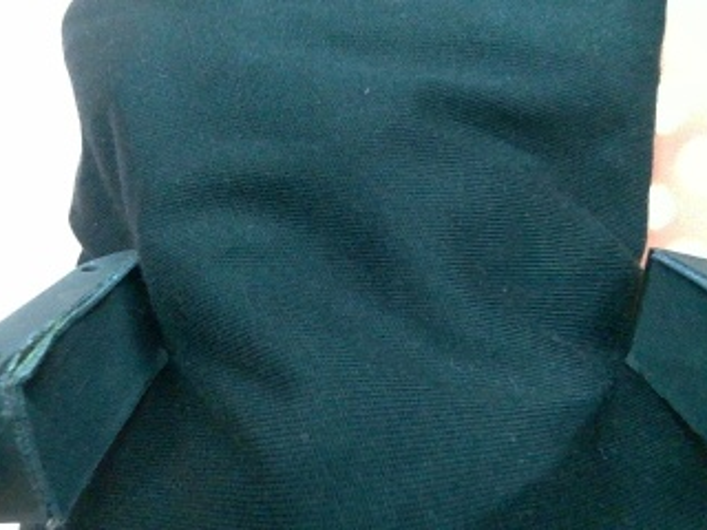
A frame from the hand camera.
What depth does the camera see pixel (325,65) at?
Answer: about 0.080 metres
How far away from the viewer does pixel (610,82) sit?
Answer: about 0.083 metres
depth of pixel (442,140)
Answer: about 0.078 metres
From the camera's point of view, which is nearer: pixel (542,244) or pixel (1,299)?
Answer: pixel (542,244)
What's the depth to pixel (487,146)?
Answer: about 0.079 metres
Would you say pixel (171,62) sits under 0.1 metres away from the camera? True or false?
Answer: true
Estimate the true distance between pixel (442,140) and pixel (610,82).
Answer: about 0.033 metres
